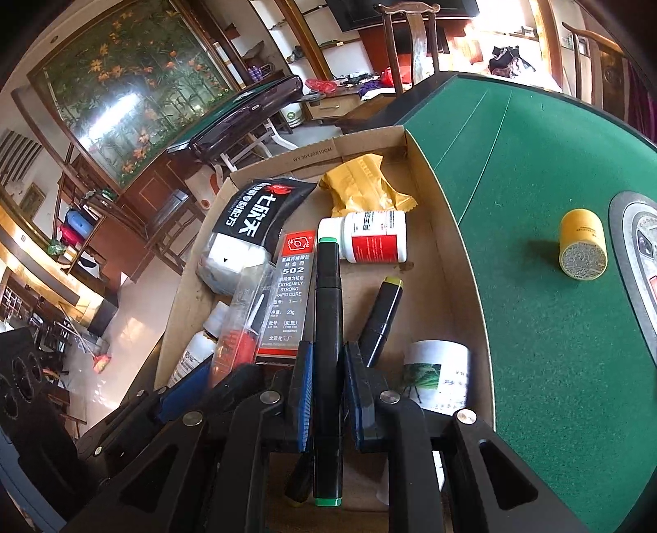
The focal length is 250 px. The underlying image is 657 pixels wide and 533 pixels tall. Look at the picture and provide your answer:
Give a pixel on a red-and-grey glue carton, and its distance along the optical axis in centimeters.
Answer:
[287, 303], 14.4 centimeters

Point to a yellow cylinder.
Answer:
[583, 246]

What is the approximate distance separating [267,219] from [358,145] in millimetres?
122

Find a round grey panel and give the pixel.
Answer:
[628, 254]

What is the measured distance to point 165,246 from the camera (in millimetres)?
1390

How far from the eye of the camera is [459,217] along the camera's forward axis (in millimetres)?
178

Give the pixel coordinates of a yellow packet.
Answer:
(361, 188)

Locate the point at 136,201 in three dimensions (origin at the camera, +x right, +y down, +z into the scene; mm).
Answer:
(-1861, -812, 1907)

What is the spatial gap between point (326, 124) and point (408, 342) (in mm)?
2633

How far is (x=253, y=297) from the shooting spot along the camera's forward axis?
0.153 metres

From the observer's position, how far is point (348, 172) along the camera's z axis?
7.67 inches

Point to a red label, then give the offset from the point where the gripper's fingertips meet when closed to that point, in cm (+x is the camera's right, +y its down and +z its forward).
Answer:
(369, 238), offset (2.6, -6.3, 1.7)

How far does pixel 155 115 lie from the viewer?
5.707 ft

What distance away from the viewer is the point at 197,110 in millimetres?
2052

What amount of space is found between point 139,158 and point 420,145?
277.0cm

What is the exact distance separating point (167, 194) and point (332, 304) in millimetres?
2738

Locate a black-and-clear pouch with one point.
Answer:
(250, 229)

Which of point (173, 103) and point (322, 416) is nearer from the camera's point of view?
point (322, 416)

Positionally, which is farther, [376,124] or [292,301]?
[376,124]

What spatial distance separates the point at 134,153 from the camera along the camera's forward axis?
69.32 inches

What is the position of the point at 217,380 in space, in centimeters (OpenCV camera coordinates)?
(-6.0, 5.5, 12.6)

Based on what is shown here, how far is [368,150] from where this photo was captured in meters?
0.223
